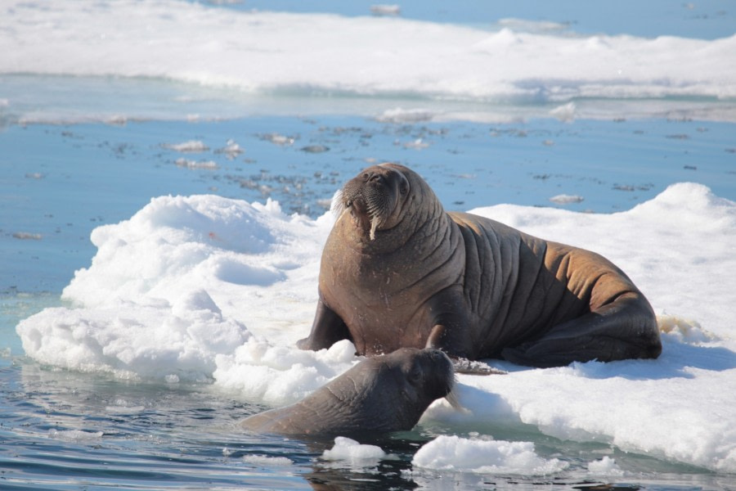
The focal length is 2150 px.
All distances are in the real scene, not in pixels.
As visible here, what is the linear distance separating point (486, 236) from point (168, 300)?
2.65 metres

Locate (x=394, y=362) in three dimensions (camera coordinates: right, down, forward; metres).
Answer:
(0.13, 0.58, 10.55)

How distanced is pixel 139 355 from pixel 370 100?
23836mm

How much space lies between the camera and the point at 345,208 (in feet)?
39.1

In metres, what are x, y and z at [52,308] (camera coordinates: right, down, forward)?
(-1.91, 0.38, 13.01)

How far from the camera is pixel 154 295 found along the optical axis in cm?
1528

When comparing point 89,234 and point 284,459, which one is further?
point 89,234

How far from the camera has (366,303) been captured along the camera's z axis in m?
12.2

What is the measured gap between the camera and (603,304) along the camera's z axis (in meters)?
12.8

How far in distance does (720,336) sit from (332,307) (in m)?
2.50

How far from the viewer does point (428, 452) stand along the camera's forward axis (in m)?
9.06

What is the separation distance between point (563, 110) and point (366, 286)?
2101 centimetres

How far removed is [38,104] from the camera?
30.6m

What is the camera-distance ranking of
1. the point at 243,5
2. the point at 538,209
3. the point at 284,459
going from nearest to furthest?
1. the point at 284,459
2. the point at 538,209
3. the point at 243,5

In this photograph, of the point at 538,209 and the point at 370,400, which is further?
the point at 538,209

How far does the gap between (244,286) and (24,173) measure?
28.7 ft

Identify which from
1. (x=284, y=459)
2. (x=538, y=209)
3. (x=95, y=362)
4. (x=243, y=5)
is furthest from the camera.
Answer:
(x=243, y=5)

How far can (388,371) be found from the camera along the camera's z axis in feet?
34.3

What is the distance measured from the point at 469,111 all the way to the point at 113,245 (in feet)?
56.1

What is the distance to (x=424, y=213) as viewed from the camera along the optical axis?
12367 millimetres

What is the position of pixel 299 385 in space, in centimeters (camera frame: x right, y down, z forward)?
(-35, 72, 1108)

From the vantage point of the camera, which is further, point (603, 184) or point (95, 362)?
point (603, 184)

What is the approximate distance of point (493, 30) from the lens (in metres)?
51.8
